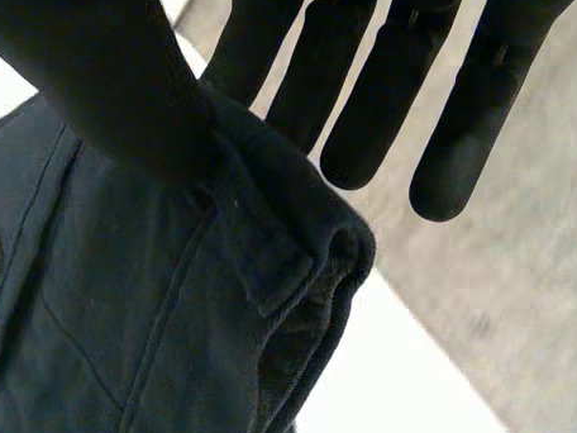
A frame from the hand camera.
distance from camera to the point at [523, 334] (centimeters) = 65
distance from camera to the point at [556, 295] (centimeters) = 63
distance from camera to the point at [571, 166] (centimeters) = 61
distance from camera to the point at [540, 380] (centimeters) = 64
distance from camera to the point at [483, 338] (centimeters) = 68
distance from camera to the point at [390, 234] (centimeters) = 76
